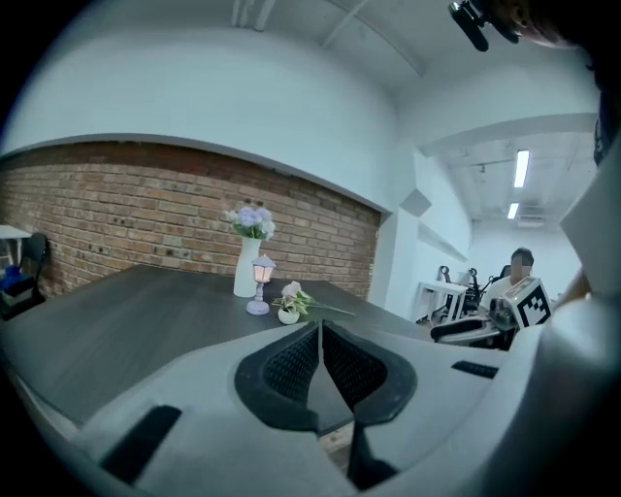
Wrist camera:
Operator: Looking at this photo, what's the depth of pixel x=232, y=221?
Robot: 440 millimetres
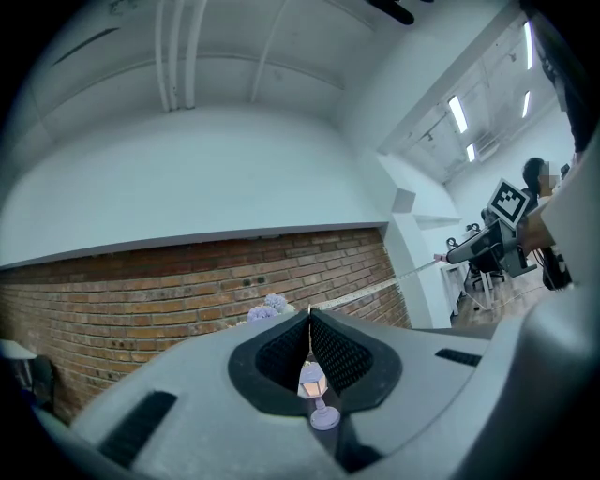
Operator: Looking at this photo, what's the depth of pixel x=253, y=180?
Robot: 741 millimetres
